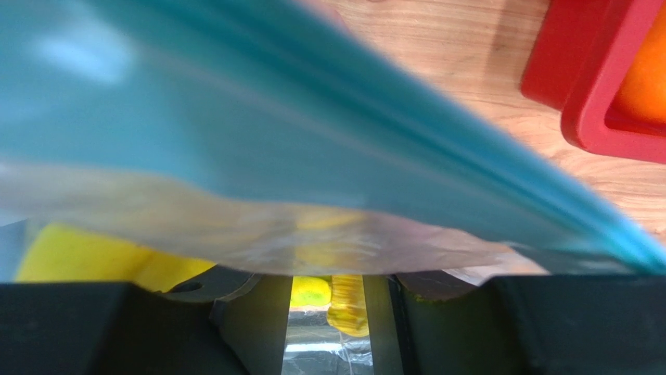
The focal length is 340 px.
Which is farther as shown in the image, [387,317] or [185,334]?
[387,317]

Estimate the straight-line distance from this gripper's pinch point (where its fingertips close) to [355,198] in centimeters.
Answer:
2.3

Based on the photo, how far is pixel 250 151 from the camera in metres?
0.162

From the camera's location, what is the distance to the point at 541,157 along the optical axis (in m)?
0.260

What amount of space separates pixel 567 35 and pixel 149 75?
225mm

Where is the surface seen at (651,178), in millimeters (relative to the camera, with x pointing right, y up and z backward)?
(272, 7, -280)

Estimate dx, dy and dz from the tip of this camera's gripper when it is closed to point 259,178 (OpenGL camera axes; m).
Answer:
(-0.033, 0.021, -0.014)

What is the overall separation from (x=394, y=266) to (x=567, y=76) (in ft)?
0.561

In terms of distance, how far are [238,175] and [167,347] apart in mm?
126

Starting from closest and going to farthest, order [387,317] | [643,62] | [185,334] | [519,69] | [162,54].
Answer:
[185,334]
[387,317]
[162,54]
[643,62]
[519,69]

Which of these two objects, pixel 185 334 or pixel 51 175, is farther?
pixel 51 175

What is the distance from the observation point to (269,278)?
88mm

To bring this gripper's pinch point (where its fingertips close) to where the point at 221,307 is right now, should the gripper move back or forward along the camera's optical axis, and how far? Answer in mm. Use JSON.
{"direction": "back", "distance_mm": 96}

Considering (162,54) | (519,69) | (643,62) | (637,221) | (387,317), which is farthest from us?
(637,221)

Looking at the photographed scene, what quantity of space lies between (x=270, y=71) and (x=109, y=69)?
7.4cm

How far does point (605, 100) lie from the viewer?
0.520 ft

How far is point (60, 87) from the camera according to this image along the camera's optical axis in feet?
0.510

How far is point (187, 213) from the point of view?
0.513ft

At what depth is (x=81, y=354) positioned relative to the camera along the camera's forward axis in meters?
0.031

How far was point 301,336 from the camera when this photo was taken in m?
0.316

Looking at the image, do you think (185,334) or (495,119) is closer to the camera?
(185,334)

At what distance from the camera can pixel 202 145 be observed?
0.528 feet

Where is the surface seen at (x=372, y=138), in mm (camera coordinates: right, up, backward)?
(21, 23, -164)

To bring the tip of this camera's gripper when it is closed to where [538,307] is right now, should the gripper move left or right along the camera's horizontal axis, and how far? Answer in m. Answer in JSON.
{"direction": "right", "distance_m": 0.021}

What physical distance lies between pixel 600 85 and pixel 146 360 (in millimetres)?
201

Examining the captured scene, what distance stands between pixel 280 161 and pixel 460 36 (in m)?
0.148

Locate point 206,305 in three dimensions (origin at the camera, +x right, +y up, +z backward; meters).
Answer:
(-0.018, -0.017, -0.048)
